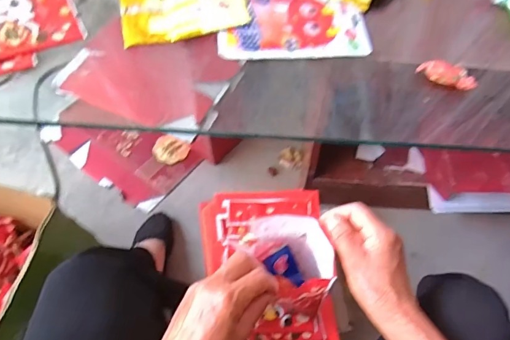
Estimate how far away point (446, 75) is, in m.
0.44
